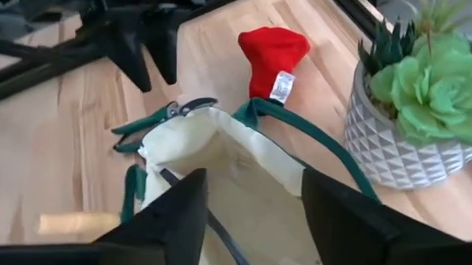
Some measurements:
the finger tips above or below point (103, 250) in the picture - Above
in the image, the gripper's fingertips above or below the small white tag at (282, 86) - Below
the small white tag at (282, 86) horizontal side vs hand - Right
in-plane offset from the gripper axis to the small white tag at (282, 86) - 0.052 m right, 0.025 m down
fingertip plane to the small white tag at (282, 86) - 0.276 m
